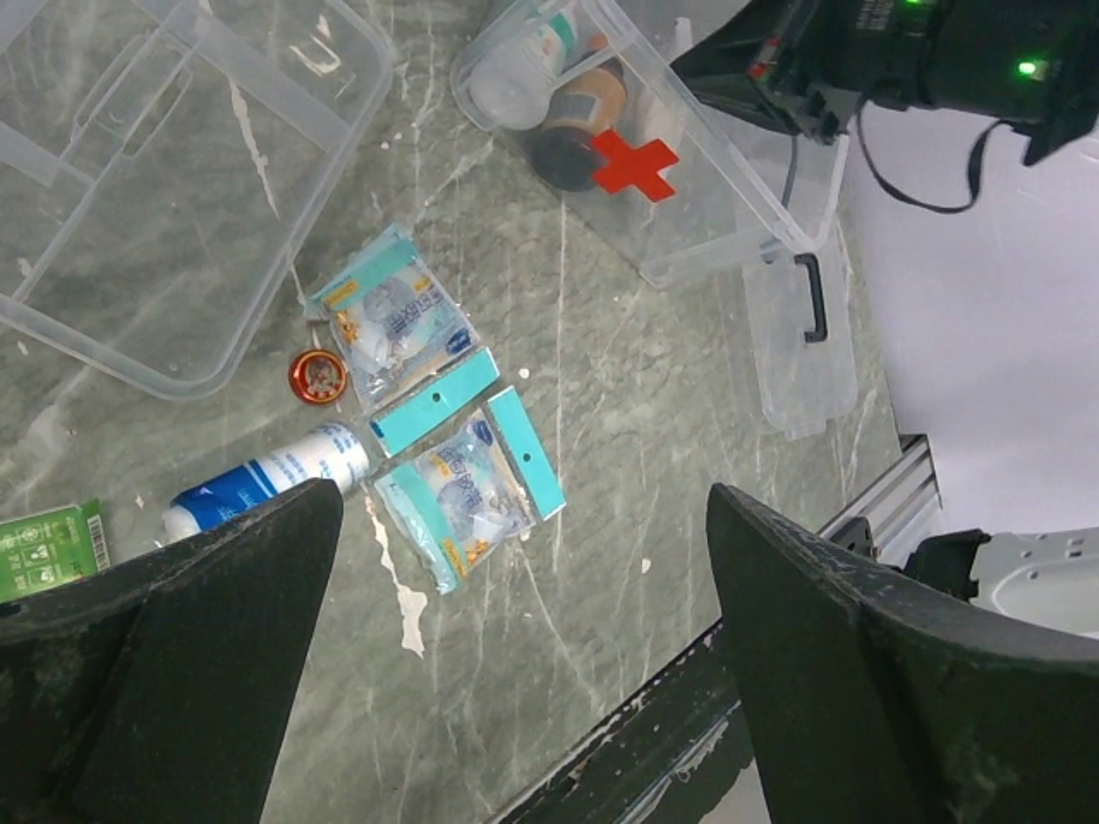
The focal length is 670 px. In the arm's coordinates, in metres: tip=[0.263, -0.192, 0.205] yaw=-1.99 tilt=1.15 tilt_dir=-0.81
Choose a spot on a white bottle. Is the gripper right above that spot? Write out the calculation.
White bottle: at (330, 454)
Spot straight below the gripper: (266, 503)
Gap right in the image ~ 0.016 m
Gap up in the image ~ 0.021 m
Image right, in the arm's axes = (cos(yaw), sin(yaw)) = (cos(-1.99), sin(-1.99)) = (-0.407, -0.913)
Image up, in the arm's axes = (-sin(yaw), cos(yaw)) = (0.913, -0.407)
Move = gap right * image right + gap up * image up = 0.016 * (-0.407, -0.913) + 0.021 * (0.913, -0.407) = (0.013, -0.023) m
Target = tip + move = (0.263, -0.192) + (0.013, -0.023) = (0.276, -0.215) m
Distance to move = sqrt(0.013**2 + (-0.023)**2) = 0.026 m
Lined up (within 0.02 m)? 0.026 >= 0.02, so no
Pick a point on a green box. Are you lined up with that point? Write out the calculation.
Green box: at (55, 548)
Spot straight below the gripper: (266, 503)
Gap right in the image ~ -0.078 m
Gap up in the image ~ -0.017 m
Image right, in the arm's axes = (cos(yaw), sin(yaw)) = (cos(-1.99), sin(-1.99)) = (-0.407, -0.913)
Image up, in the arm's axes = (-sin(yaw), cos(yaw)) = (0.913, -0.407)
Move = gap right * image right + gap up * image up = -0.078 * (-0.407, -0.913) + (-0.017) * (0.913, -0.407) = (0.016, 0.078) m
Target = tip + move = (0.263, -0.192) + (0.016, 0.078) = (0.279, -0.114) m
Distance to move = sqrt(0.016**2 + 0.078**2) = 0.080 m
Lined up (within 0.02 m)? 0.080 >= 0.02, so no
